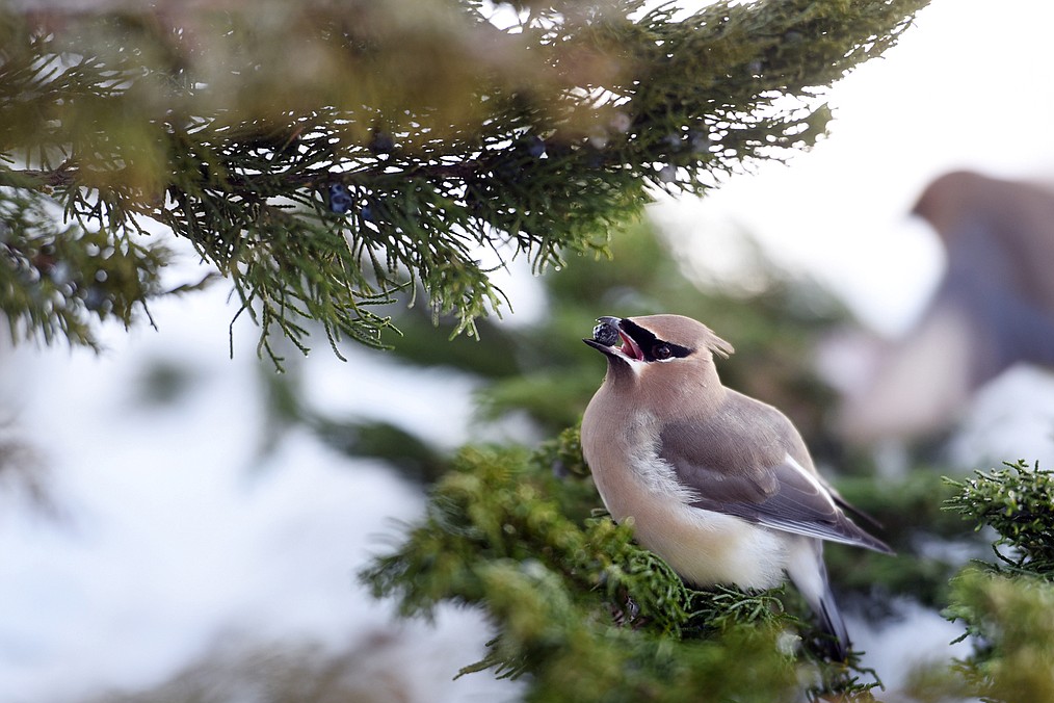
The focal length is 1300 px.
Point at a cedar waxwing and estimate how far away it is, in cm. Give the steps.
Pixel: (709, 466)
Edges: (595, 330), (848, 649)
Apparent size = sqrt((848 - 595)^2 + (649 - 330)^2) = 407 px
True size ≈ 14.5 cm
Distance from the camera = focal length * true size / apparent size = 1300 * 14.5 / 407 = 46.3 cm
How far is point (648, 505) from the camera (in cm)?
44.2
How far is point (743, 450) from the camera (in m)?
0.47
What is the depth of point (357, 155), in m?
0.37
